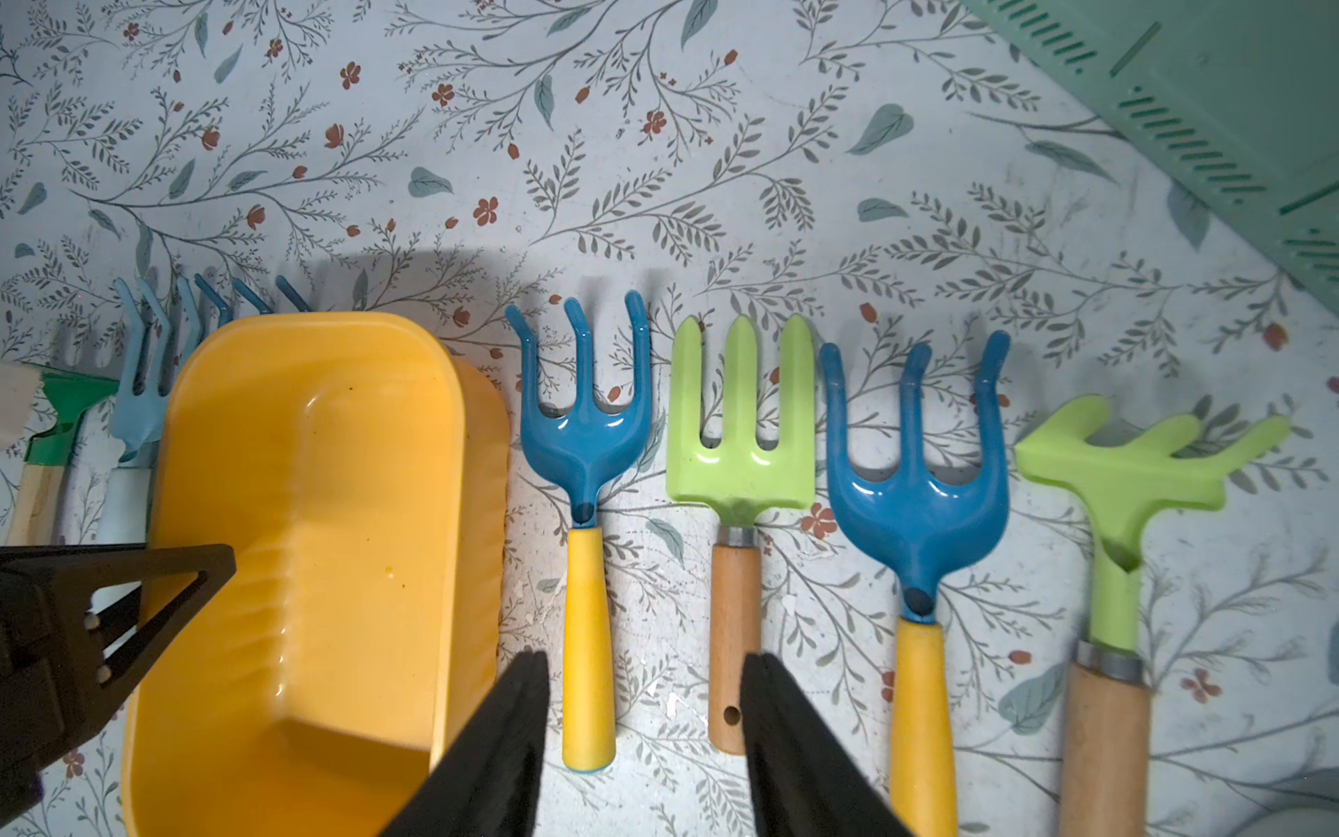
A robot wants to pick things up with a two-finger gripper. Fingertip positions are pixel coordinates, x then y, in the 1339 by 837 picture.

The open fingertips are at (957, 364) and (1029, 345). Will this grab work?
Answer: Yes

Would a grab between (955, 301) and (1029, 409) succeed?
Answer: No

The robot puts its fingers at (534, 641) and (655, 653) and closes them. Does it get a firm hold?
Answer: No

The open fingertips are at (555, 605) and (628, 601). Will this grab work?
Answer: Yes

